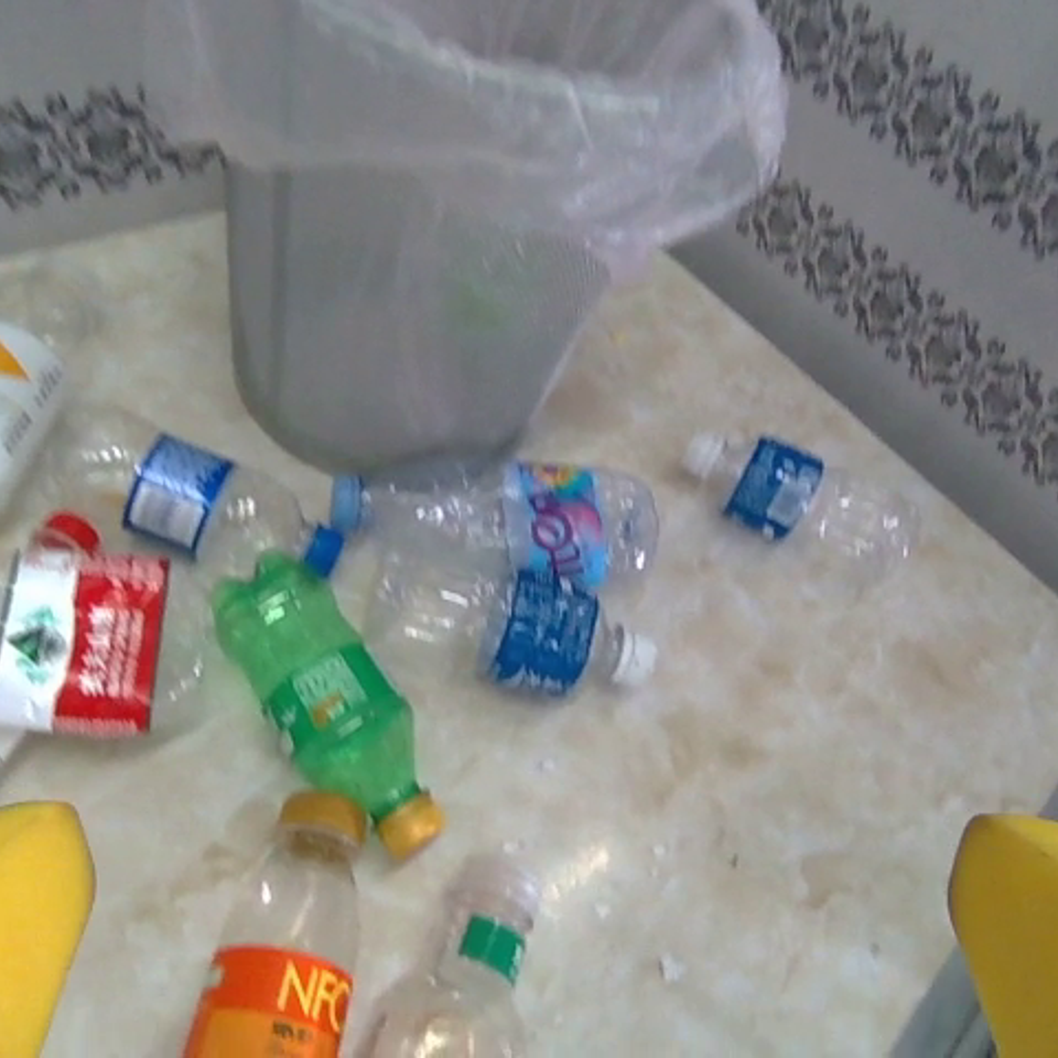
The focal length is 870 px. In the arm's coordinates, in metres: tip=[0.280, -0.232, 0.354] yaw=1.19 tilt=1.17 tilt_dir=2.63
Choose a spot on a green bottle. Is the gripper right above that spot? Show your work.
Green bottle: pixel (320, 695)
Going straight down, the gripper lands: below the picture
Gap right in the picture ≈ -0.013 m
Gap up in the picture ≈ 0.166 m
Picture right, in the arm's axes = (cos(yaw), sin(yaw)) = (cos(1.19), sin(1.19)) = (0.372, 0.928)
Picture up, in the arm's axes = (-sin(yaw), cos(yaw)) = (-0.928, 0.372)
Move = gap right × picture right + gap up × picture up = -0.013 × (0.372, 0.928) + 0.166 × (-0.928, 0.372) = (-0.159, 0.050) m
Target = tip + move = (0.280, -0.232) + (-0.159, 0.050) = (0.121, -0.182) m
Distance to move = √((-0.159)² + 0.050²) = 0.167 m
Lined up (within 0.02 m)? 0.167 ≥ 0.02, so no
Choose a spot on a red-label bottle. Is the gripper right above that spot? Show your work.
Red-label bottle: pixel (78, 640)
Going straight down, the gripper lands: below the picture
Gap right in the picture ≈ -0.121 m
Gap up in the picture ≈ 0.177 m
Picture right, in the arm's axes = (cos(yaw), sin(yaw)) = (cos(1.19), sin(1.19)) = (0.372, 0.928)
Picture up, in the arm's axes = (-sin(yaw), cos(yaw)) = (-0.928, 0.372)
Move = gap right × picture right + gap up × picture up = -0.121 × (0.372, 0.928) + 0.177 × (-0.928, 0.372) = (-0.209, -0.046) m
Target = tip + move = (0.280, -0.232) + (-0.209, -0.046) = (0.071, -0.278) m
Distance to move = √((-0.209)² + (-0.046)²) = 0.214 m
Lined up (within 0.02 m)? 0.214 ≥ 0.02, so no
